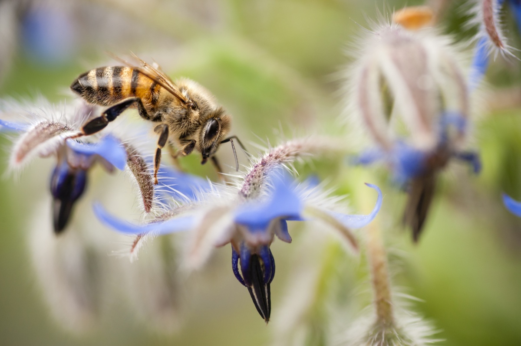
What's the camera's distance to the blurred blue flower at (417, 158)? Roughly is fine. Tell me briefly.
Estimated at 3 inches.
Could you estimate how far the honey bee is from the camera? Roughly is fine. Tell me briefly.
Looks like 3 inches.
